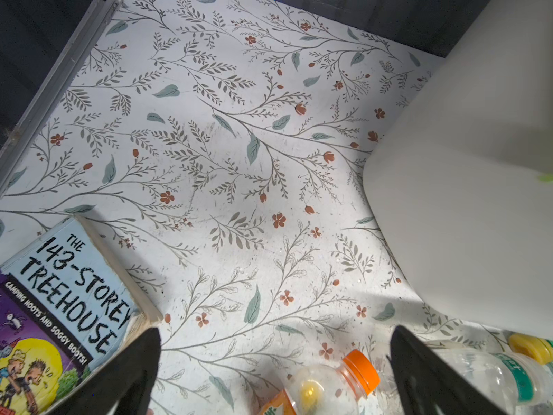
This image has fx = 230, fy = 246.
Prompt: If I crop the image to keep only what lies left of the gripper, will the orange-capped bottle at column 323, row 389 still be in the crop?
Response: No

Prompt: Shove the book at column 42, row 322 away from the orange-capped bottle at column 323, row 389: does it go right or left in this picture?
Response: Left

